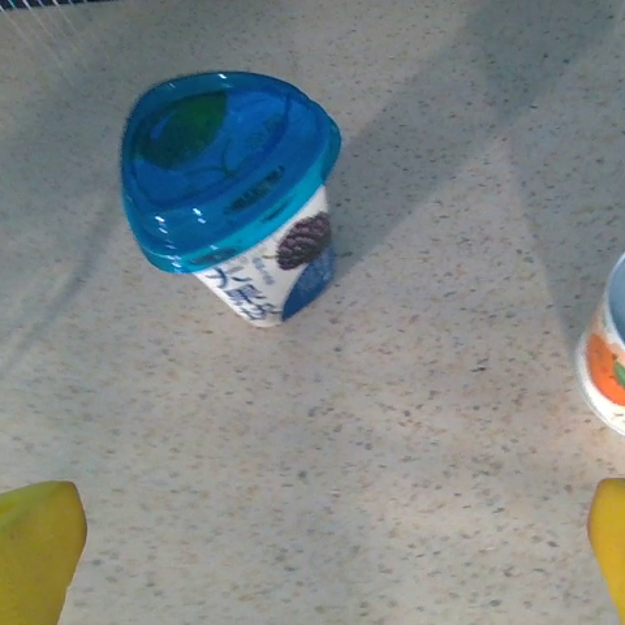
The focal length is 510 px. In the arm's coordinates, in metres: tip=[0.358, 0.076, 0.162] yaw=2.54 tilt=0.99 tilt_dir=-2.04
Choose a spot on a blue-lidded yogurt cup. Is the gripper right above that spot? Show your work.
Blue-lidded yogurt cup: pixel (228, 156)
Spot straight below the gripper: (403, 565)
Gap right in the image: about -0.052 m
Gap up in the image: about 0.149 m
Image right, in the arm's axes = (cos(yaw), sin(yaw)) = (cos(2.54), sin(2.54)) = (-0.824, 0.566)
Image up, in the arm's axes = (-sin(yaw), cos(yaw)) = (-0.566, -0.824)
Move = gap right * image right + gap up * image up = -0.052 * (-0.824, 0.566) + 0.149 * (-0.566, -0.824) = (-0.041, -0.152) m
Goal = tip + move = (0.358, 0.076) + (-0.041, -0.152) = (0.317, -0.076) m
Length of the move = sqrt((-0.041)^2 + (-0.152)^2) = 0.157 m
Lined up (within 0.02 m)? 0.157 >= 0.02, so no
